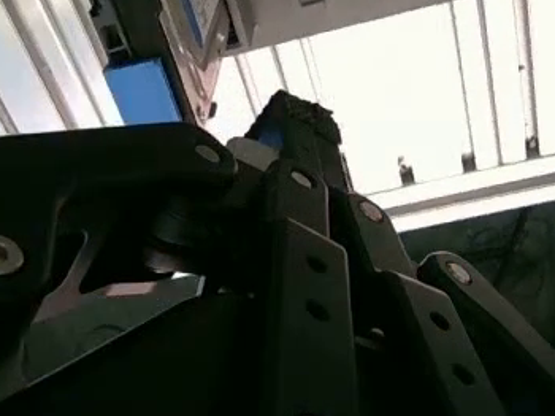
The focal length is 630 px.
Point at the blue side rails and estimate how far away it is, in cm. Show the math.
Pixel: (140, 88)
Endpoints: (116, 103), (171, 84)
Apparent size = √((171 - 116)² + (103 - 84)²) = 58 px
Physical size ≈ 2.0 cm
Depth = focal length · physical size / apparent size = 630 · 2.0 / 58 = 21.7 cm
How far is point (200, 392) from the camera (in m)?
0.074
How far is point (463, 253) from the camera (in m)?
1.474
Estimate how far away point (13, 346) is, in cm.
7.6
